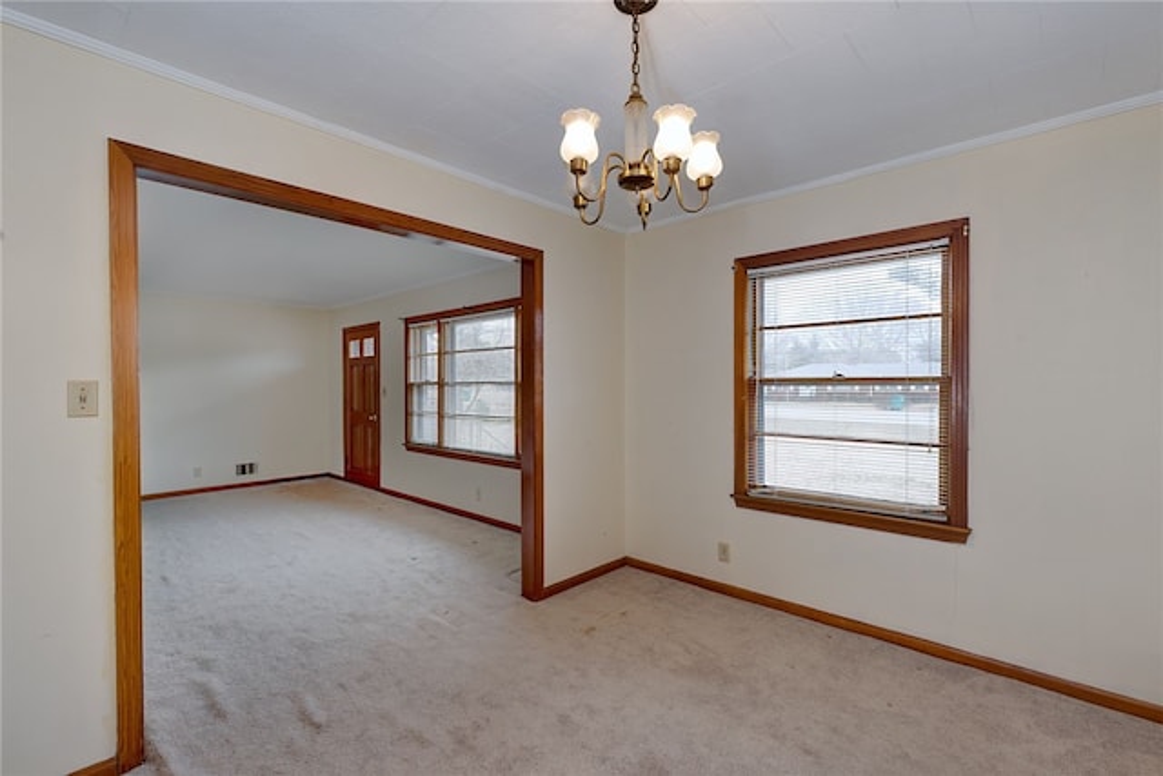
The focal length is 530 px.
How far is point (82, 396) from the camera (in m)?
1.81
